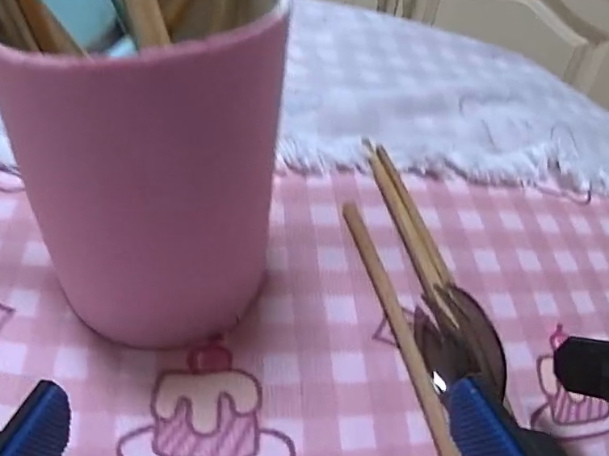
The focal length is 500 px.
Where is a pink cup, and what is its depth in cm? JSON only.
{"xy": [147, 156], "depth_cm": 10.6}
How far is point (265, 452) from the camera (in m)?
0.15
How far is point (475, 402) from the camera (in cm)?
9.8
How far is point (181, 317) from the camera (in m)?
0.16
